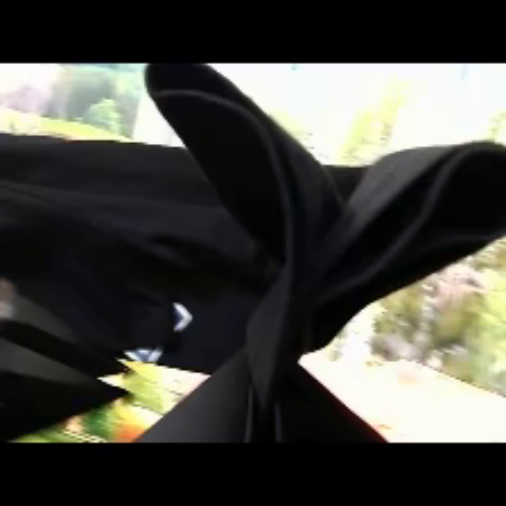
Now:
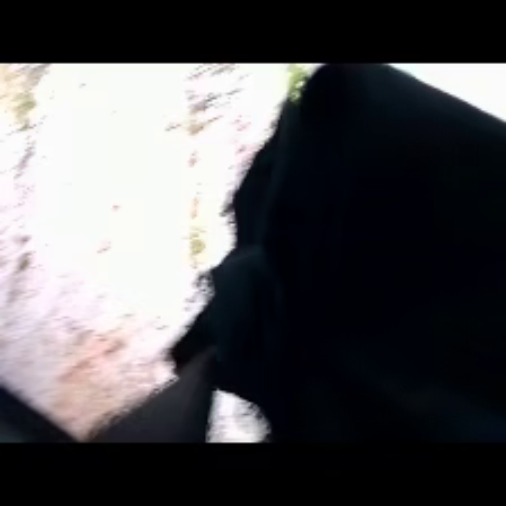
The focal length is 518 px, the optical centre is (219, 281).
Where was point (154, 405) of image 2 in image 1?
on the gripper
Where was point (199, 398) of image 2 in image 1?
on the gripper
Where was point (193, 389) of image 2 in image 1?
on the gripper
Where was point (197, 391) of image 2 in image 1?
on the gripper
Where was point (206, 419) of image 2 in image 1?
on the gripper
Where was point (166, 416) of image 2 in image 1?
on the gripper
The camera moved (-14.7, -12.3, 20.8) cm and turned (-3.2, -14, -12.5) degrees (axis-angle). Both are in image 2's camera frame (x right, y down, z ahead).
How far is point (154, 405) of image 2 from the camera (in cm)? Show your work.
Match in image 1: it moves with the camera, so can't triangulate
Depth by eye ~ 12.0 cm
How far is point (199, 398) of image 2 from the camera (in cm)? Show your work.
Match in image 1: it moves with the camera, so can't triangulate
Depth by eye ~ 12.3 cm
